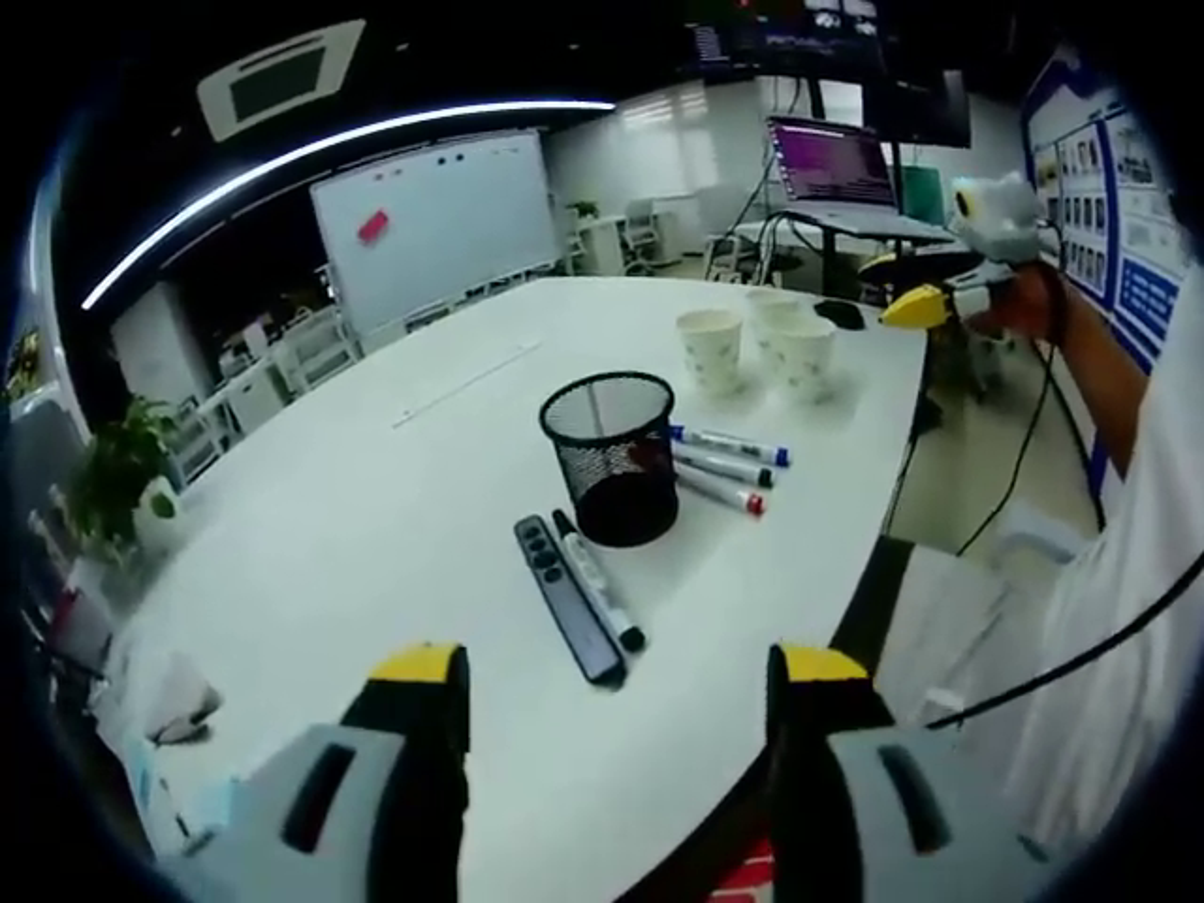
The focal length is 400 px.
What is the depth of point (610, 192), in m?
4.676
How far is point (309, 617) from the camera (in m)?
0.262
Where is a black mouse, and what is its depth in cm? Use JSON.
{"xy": [838, 311], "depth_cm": 56.0}
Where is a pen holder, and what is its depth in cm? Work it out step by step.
Position in the image: (604, 422)
Endpoints: (604, 373), (613, 546)
Apparent size = √((613 - 604)² + (546 - 373)²) = 173 px
Physical size ≈ 12.7 cm
Distance = focal length × physical size / apparent size = 400 × 12.7 / 173 = 29.4 cm
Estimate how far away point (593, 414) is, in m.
0.298
